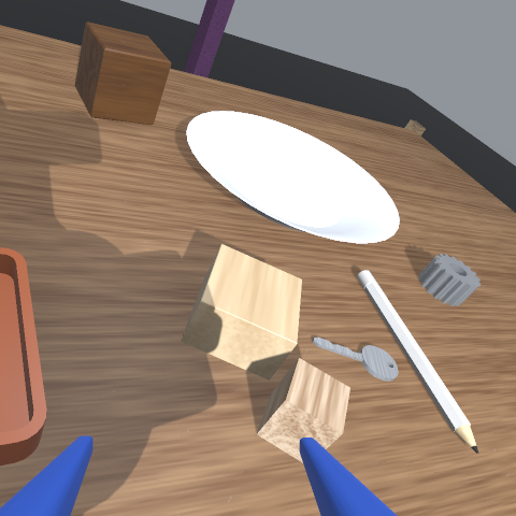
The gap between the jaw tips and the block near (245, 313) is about 9.1 cm.
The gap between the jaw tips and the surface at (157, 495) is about 5.5 cm.
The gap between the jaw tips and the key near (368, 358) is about 16.7 cm.
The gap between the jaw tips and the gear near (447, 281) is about 28.4 cm.
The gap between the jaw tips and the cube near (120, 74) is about 31.3 cm.
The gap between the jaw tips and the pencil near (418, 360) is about 19.3 cm.
